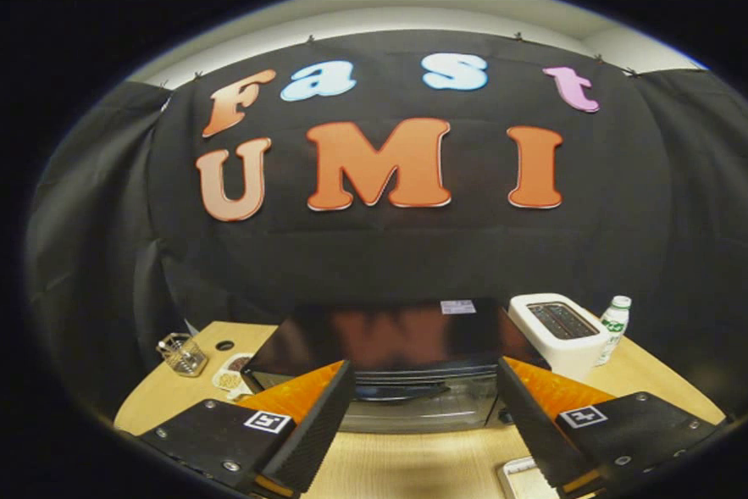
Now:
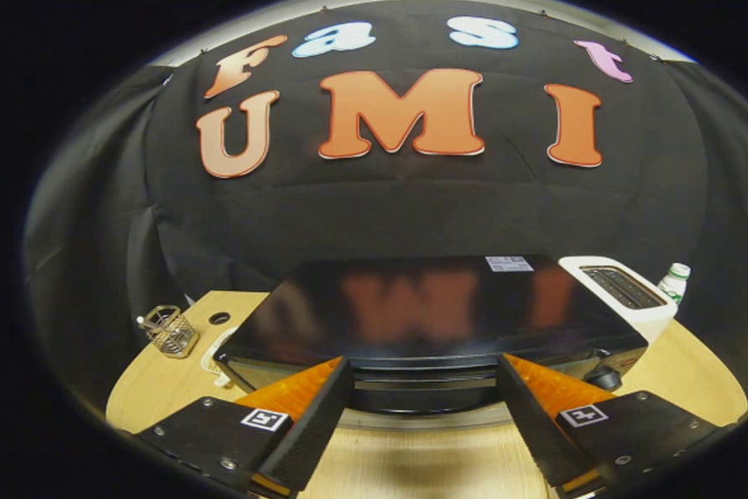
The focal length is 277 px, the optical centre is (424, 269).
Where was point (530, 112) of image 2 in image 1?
[494, 157]
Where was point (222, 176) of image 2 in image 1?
[223, 219]
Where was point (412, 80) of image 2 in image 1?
[388, 131]
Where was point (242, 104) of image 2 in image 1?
[238, 149]
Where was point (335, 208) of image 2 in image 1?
[322, 253]
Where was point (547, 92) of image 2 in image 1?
[510, 136]
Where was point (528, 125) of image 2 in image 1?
[491, 171]
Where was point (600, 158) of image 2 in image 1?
[559, 198]
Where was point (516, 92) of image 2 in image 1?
[480, 138]
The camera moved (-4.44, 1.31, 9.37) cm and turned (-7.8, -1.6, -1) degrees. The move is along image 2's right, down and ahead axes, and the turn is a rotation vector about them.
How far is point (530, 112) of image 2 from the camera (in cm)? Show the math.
Match in image 1: (494, 157)
Lens distortion: too large to triangulate
Estimated depth ≈ 52.5 cm
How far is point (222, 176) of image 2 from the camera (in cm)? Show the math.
Match in image 1: (223, 219)
Lens distortion: too large to triangulate
Estimated depth ≈ 60.6 cm
